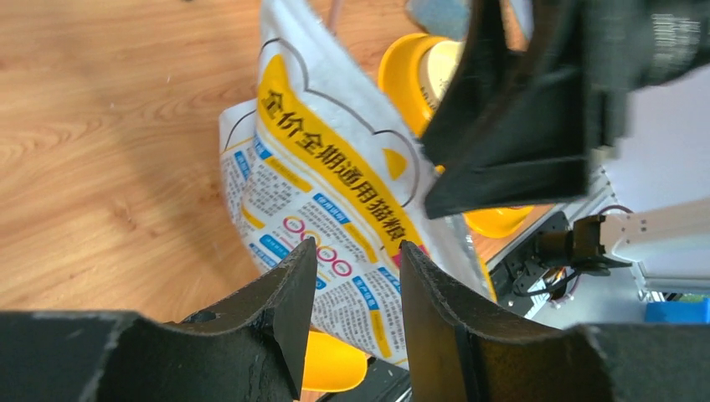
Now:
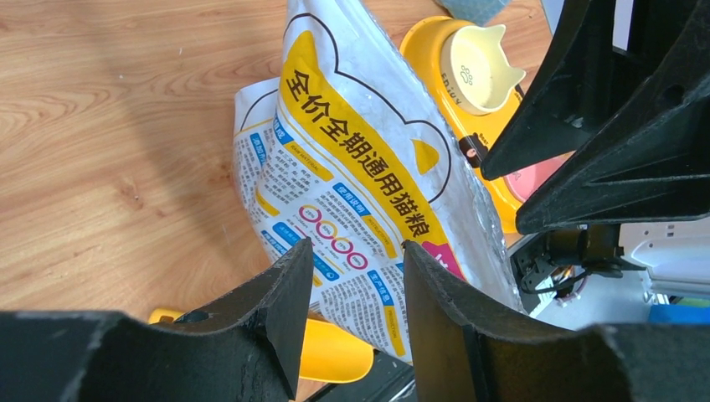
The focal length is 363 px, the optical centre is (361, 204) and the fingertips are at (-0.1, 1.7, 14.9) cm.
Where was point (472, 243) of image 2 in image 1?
[443, 242]
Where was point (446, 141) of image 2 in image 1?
[412, 148]
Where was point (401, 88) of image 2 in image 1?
[366, 101]
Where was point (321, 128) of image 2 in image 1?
[297, 142]
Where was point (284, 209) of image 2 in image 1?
[269, 222]
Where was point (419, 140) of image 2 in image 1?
[388, 148]
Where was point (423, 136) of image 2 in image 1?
[391, 144]
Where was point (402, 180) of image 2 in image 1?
[376, 187]
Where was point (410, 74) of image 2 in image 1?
[373, 88]
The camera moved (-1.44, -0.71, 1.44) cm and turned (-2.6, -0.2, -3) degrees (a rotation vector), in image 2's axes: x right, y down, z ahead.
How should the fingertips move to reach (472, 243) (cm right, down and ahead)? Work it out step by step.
Match in image 1: (443, 242)
Lens distortion: small
With the camera's turn undone = (443, 242) rotated by (2.6, 0.2, 3) degrees = (442, 230)
Shift in x = 442 − 472 = -30 px
Pixels from centre = 442 − 361 = 81 px
Depth = (focal length × move right − pixels from centre × move ahead) ÷ shift = (363 × (-1.44) − 81 × 1.44) ÷ (-30) = (-522.72 − 116.64) ÷ (-30) = -639.36 ÷ (-30) = 21.3 cm
Right of the camera = (x − centre x) × depth ÷ focal length = (472 − 361) × 21.3 ÷ 363 = 6.5 cm
Down from the camera = (y − centre y) × depth ÷ focal length = (243 − 204) × 21.3 ÷ 363 = 2.3 cm
Offset = (right, down, depth) − fingertips = (6.5, 2.3, 21.3) − (-0.1, 1.7, 14.9) = (6.6, 0.6, 6.4) cm
Would the fingertips close on that exact spot? no
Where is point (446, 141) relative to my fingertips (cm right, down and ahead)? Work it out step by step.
Match in image 1: (412, 148)
Lens distortion: small
With the camera's turn undone = (412, 148) rotated by (2.6, 0.2, 3) degrees = (417, 134)
Shift in x = 417 − 446 = -29 px
Pixels from centre = 417 − 361 = 56 px
Depth = (focal length × move right − pixels from centre × move ahead) ÷ shift = (363 × (-1.44) − 56 × 1.44) ÷ (-29) = (-522.72 − 80.64) ÷ (-29) = -603.36 ÷ (-29) = 20.8 cm
Right of the camera = (x − centre x) × depth ÷ focal length = (446 − 361) × 20.8 ÷ 363 = 4.9 cm
Down from the camera = (y − centre y) × depth ÷ focal length = (141 − 204) × 20.8 ÷ 363 = -3.6 cm
Offset = (right, down, depth) − fingertips = (4.9, -3.6, 20.8) − (-0.1, 1.7, 14.9) = (5.0, -5.3, 5.9) cm
Would the fingertips close on that exact spot? no
